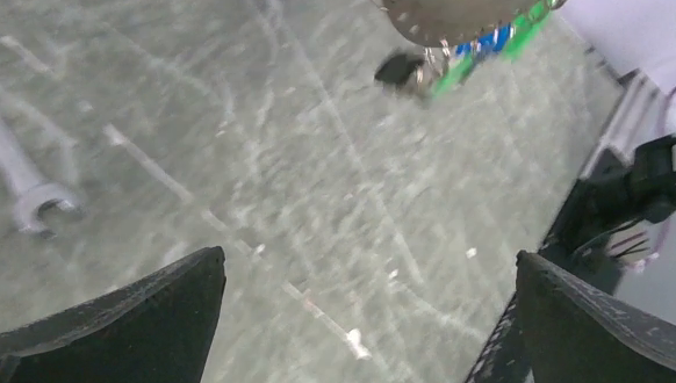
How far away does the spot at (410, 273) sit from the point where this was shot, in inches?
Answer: About 21.1 in
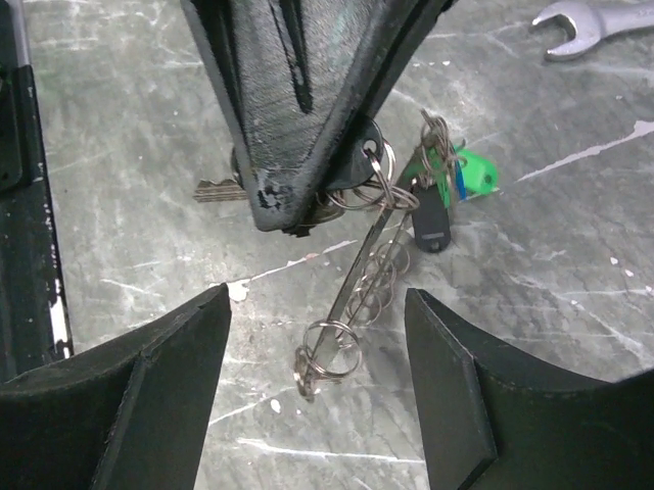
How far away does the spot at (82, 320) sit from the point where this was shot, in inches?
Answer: About 12.8 in
